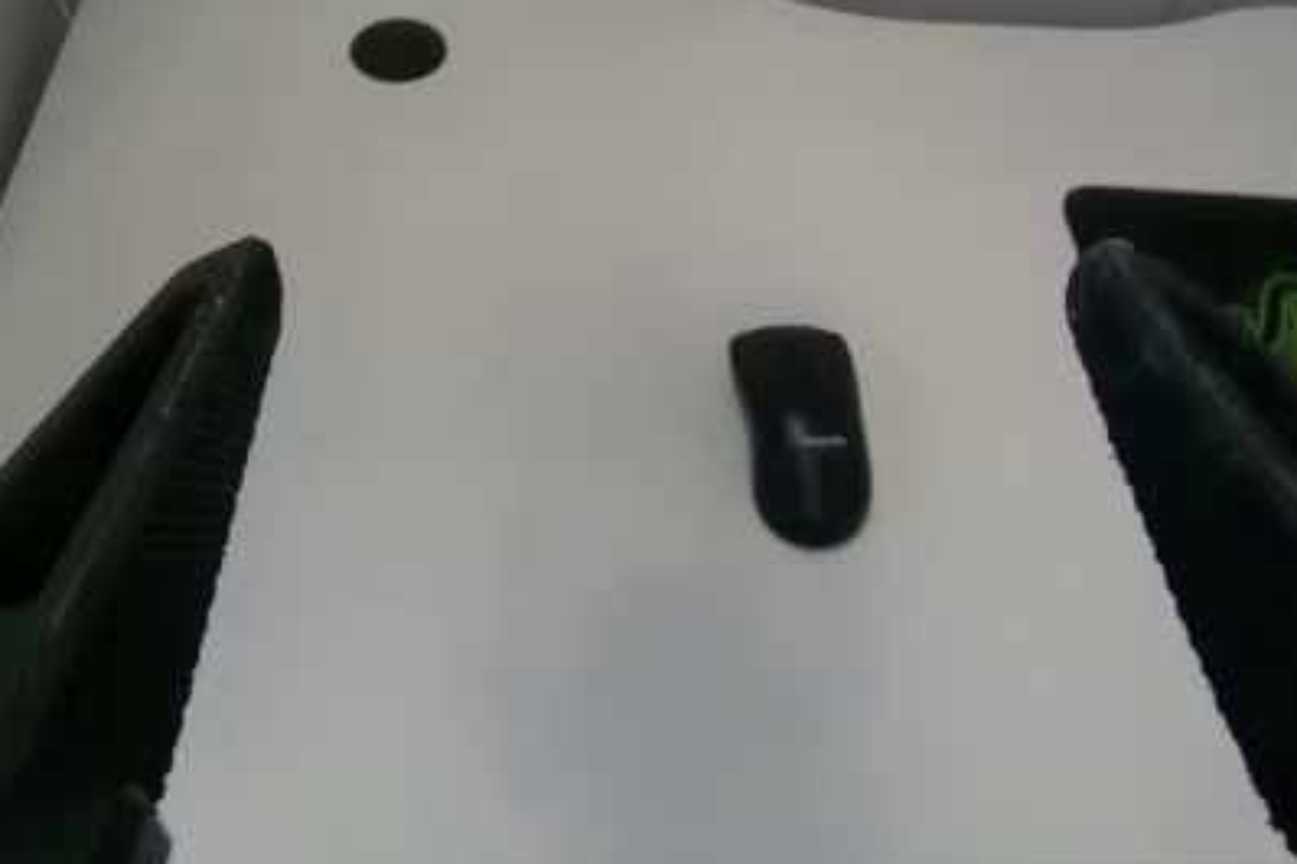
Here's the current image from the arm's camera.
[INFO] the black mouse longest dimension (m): 0.10
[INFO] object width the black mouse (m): 0.05
